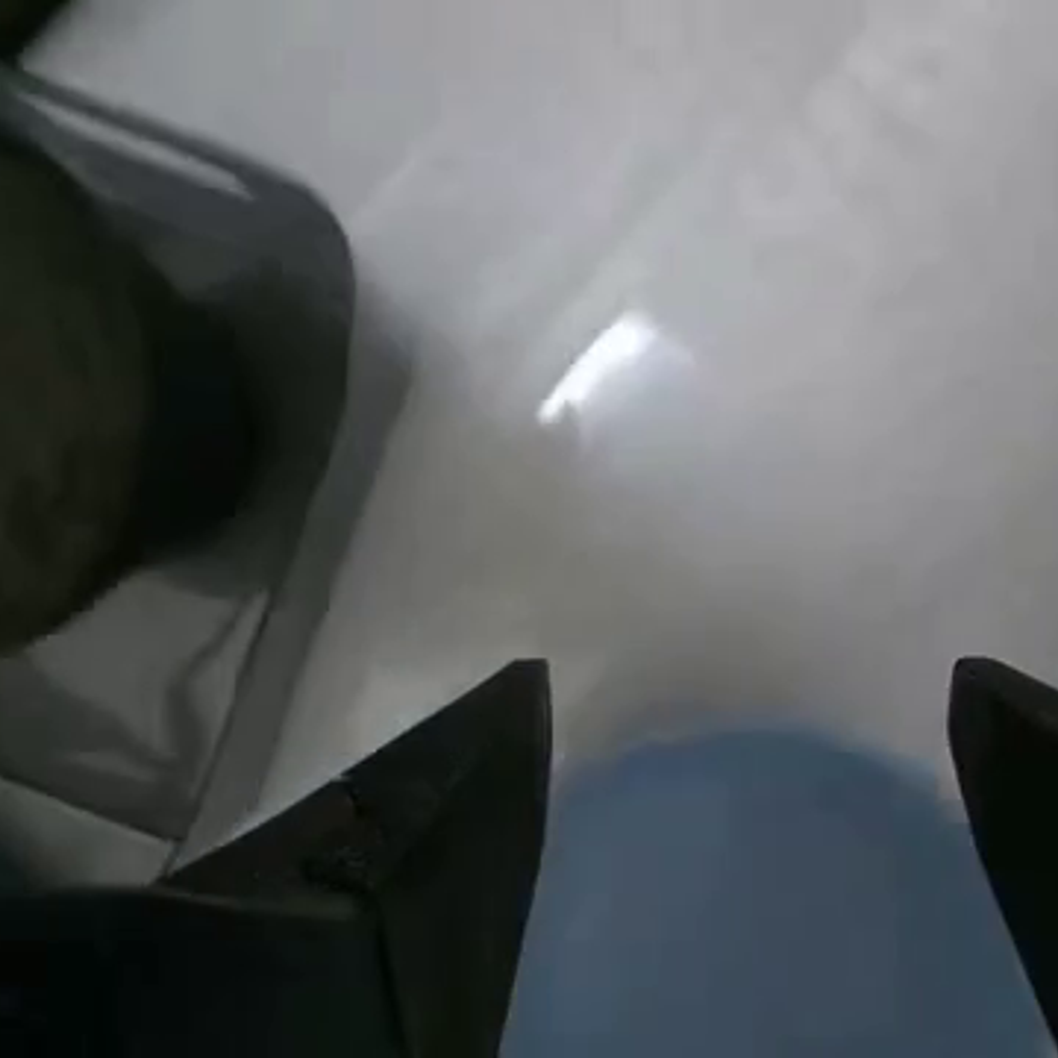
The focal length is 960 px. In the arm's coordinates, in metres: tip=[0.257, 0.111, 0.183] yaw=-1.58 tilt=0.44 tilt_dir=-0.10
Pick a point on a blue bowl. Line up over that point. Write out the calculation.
Blue bowl: pixel (730, 880)
Where the gripper would land: (679, 655)
Gap right in the picture ≈ 0.016 m
Gap up in the picture ≈ -0.067 m
Picture right, in the arm's axes = (cos(yaw), sin(yaw)) = (cos(-1.58), sin(-1.58)) = (-0.009, -1.000)
Picture up, in the arm's axes = (-sin(yaw), cos(yaw)) = (1.000, -0.009)
Move = gap right · picture right + gap up · picture up = 0.016 · (-0.009, -1.000) + (-0.067) · (1.000, -0.009) = (-0.067, -0.015) m
Target = tip + move = (0.257, 0.111) + (-0.067, -0.015) = (0.190, 0.096) m
Length of the move = √((-0.067)² + (-0.015)²) = 0.069 m
Lined up before moving (within 0.02 m)? 0.069 ≥ 0.02, so no
